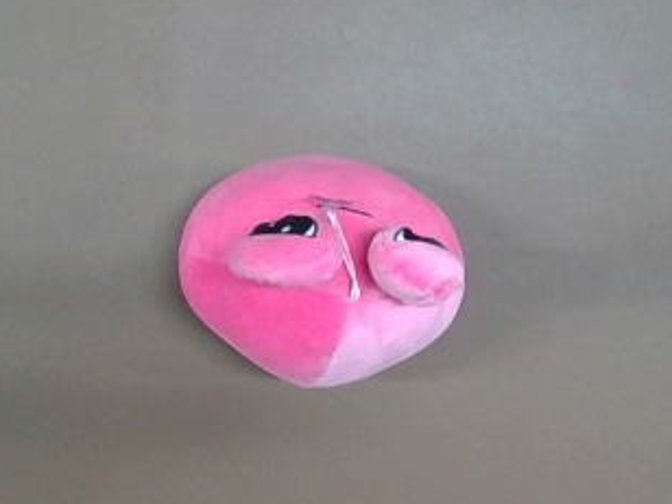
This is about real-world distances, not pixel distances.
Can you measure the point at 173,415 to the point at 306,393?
approximately 4.1 inches
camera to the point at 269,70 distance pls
approximately 24.5 inches
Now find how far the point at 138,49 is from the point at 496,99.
approximately 10.3 inches
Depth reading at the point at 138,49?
approximately 24.4 inches
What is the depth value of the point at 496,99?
approximately 24.7 inches
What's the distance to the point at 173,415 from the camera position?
approximately 25.5 inches
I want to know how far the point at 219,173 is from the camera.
approximately 24.8 inches
